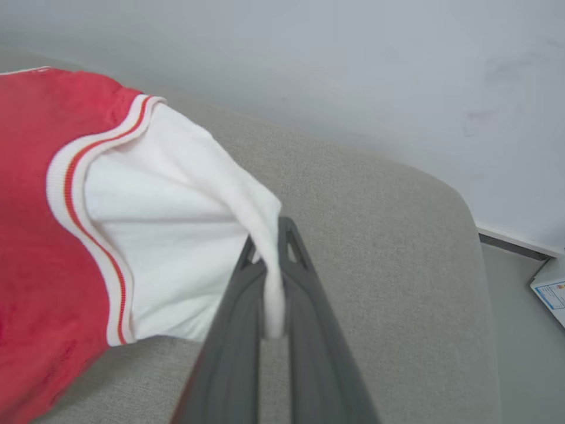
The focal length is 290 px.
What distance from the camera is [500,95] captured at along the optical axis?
0.48 m

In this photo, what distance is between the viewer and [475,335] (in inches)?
13.30

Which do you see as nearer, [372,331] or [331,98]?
[372,331]

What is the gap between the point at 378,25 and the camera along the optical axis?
0.42m

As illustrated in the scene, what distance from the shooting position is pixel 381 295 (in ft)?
1.06

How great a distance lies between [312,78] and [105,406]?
53.6cm

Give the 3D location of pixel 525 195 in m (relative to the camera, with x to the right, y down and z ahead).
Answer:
(0.556, -0.037, 0.659)

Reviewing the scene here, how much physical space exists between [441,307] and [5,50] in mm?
685

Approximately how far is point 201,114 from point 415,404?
0.42 metres

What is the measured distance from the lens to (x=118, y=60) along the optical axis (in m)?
0.56

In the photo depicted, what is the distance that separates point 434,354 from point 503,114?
441 millimetres

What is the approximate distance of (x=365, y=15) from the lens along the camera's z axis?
41.8 cm

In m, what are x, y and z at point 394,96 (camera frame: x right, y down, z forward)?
(0.202, -0.208, 0.519)

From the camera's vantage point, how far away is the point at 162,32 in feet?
1.62

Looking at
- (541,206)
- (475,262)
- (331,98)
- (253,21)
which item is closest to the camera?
(475,262)

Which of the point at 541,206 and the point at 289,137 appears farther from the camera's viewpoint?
the point at 541,206

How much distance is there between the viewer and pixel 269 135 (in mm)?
404

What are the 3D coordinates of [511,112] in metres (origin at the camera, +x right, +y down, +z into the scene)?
(0.399, -0.173, 0.498)

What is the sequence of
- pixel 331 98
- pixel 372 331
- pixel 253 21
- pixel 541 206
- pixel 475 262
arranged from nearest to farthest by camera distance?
1. pixel 372 331
2. pixel 475 262
3. pixel 253 21
4. pixel 331 98
5. pixel 541 206

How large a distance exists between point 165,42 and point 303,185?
0.40 metres

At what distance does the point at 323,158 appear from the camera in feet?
1.33

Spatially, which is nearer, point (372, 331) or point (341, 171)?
point (372, 331)

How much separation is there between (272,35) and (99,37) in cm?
34.6
